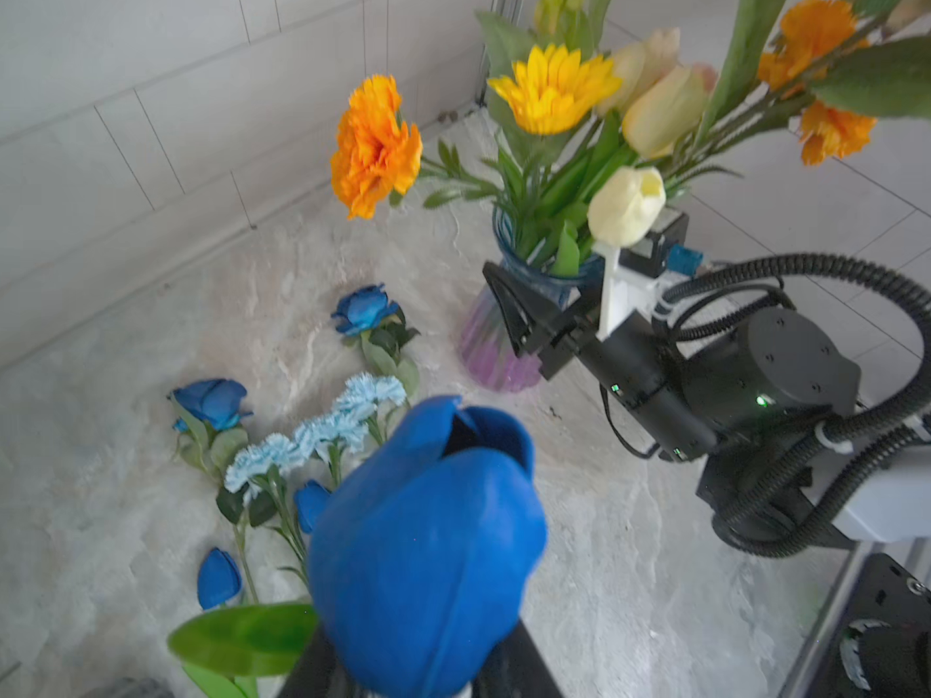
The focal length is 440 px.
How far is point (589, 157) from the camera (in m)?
0.284
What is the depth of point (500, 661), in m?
0.065
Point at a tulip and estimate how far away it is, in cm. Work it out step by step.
Location: (625, 208)
Opposite edges: (603, 185), (650, 226)
Span in pixels = sqrt((650 - 603)^2 + (226 - 185)^2) = 62 px
True span: about 3.1 cm
Depth = focal length * true span / span in pixels = 440 * 3.1 / 62 = 22.0 cm
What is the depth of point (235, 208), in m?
0.568
